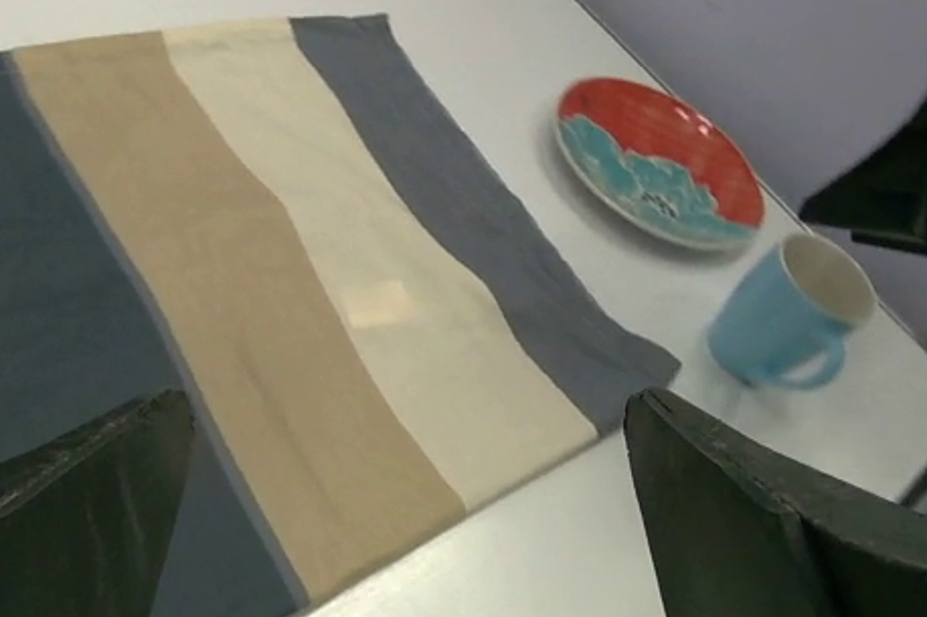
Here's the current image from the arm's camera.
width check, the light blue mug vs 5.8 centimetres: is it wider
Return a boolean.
True
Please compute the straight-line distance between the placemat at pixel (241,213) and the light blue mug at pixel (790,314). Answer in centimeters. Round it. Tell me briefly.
38 centimetres
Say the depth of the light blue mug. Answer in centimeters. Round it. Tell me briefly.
55 centimetres, roughly.
